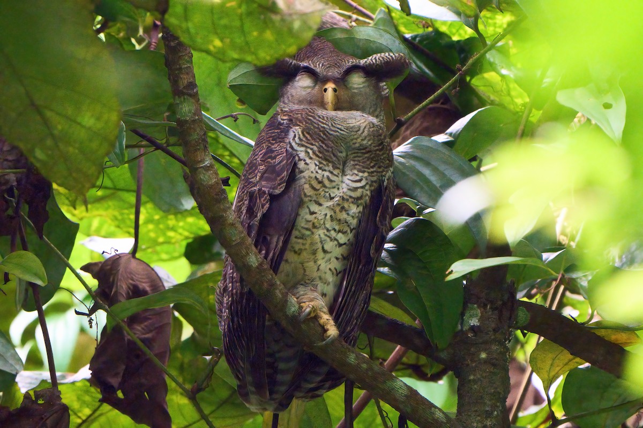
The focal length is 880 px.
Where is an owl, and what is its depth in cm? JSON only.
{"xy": [311, 220], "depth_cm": 102.7}
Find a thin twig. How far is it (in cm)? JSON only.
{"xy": [39, 306], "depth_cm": 96.7}
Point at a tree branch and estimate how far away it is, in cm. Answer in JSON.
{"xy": [454, 79], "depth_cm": 96.9}
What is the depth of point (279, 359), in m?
1.051
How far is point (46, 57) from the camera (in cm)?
51.2
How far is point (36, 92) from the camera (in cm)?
52.1
